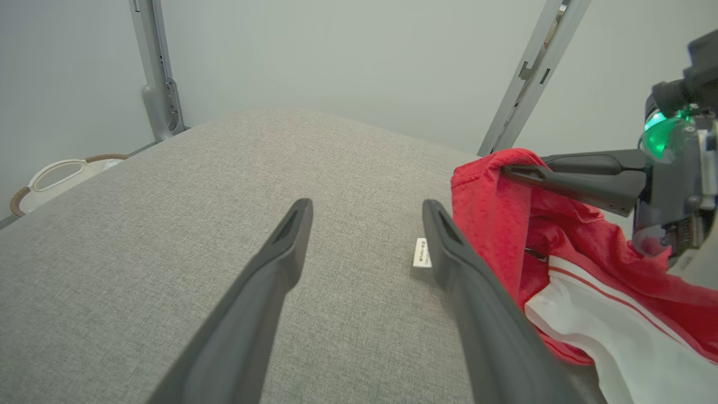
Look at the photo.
Q1. In terms of depth, which comes first from the camera: the garment at (493, 224) or point (585, 43)?
A1. The garment at (493, 224) sits closer.

Q2. I'd like to know how much farther point (128, 127) is than point (268, 304) from where the camera is. No need to be exact.
A2. My estimate is 64cm.

Q3. Depth estimate for point (437, 154), please. No need to be exact.
A3. Maybe 42cm.

Q4. What is the direct line distance between point (378, 166) and the garment at (493, 224)? No need to be exact.
A4. Approximately 18cm.

Q5. Which of point (111, 310) or point (378, 166) is the shorter distance from the camera?
A5. It's point (111, 310).

Q6. At what distance from the camera does point (193, 287) appear? No need to be exact.
A6. 20cm.

